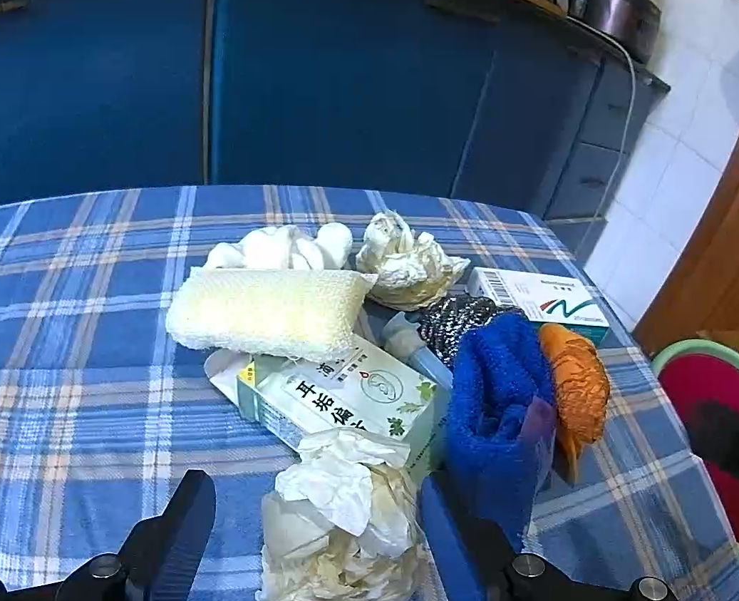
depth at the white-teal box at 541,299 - 0.265 m
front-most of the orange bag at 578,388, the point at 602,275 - the orange bag at 578,388
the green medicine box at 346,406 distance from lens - 0.167 m
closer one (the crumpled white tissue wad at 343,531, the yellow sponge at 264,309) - the crumpled white tissue wad
